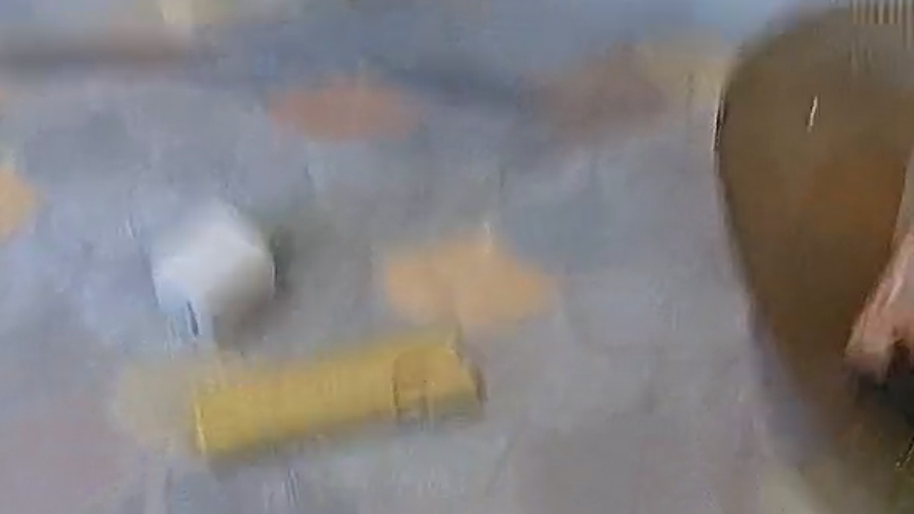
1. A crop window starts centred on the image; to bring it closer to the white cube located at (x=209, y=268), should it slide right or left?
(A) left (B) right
(A)
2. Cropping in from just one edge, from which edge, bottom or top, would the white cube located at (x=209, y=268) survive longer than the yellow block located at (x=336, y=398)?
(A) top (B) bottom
(B)
